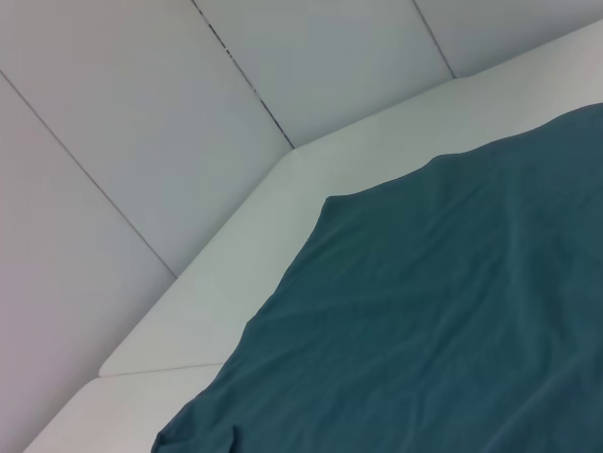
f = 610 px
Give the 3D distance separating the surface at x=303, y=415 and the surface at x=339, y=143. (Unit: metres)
0.667 metres

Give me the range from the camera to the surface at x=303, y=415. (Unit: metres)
0.496 metres

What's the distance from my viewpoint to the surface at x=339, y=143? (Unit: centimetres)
108.8 centimetres

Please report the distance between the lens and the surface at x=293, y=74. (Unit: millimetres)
1141 millimetres

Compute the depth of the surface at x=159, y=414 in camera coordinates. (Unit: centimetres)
66.3 centimetres

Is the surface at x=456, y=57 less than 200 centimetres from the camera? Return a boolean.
true

